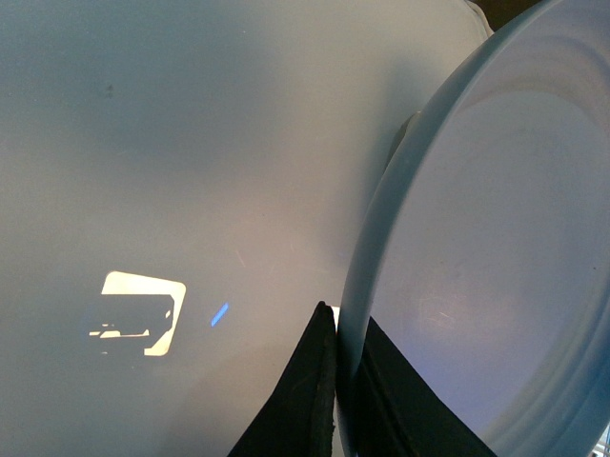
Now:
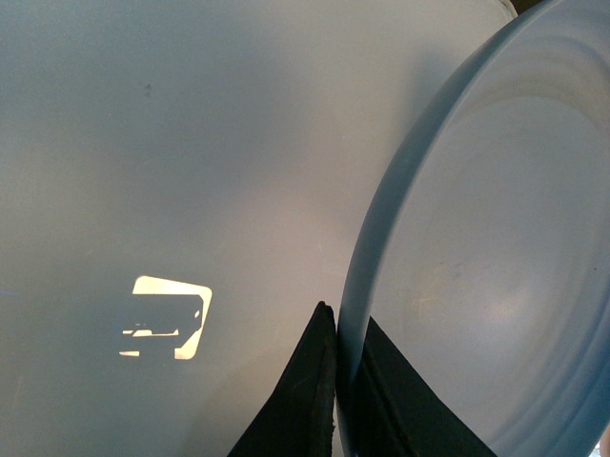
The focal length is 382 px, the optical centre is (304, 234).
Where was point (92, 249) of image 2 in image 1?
[57, 247]
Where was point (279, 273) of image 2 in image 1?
[255, 272]
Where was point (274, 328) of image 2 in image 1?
[249, 329]
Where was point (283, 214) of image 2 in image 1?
[260, 212]
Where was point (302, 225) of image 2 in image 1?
[280, 223]
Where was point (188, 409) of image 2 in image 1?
[158, 412]
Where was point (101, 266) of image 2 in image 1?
[66, 264]
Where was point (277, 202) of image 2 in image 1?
[254, 199]
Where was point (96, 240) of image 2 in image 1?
[61, 237]
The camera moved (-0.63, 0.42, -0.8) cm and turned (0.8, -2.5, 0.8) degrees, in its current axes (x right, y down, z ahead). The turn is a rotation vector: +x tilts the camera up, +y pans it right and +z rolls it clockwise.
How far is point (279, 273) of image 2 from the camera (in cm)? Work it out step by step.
Same point in image 1: (255, 272)
Lens distortion: small
Corrected for the turn = (255, 272) rotated by (-0.8, 2.5, -0.8) degrees = (272, 278)
Disparity in x = 272 - 279 = -7 px, too small to triangulate
Depth: about 40.4 cm
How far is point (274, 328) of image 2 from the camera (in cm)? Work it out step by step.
Same point in image 1: (249, 329)
Lens distortion: small
Corrected for the turn = (249, 329) rotated by (-0.8, 2.5, -0.8) degrees = (267, 335)
Disparity in x = 267 - 274 = -7 px, too small to triangulate
Depth: about 40.4 cm
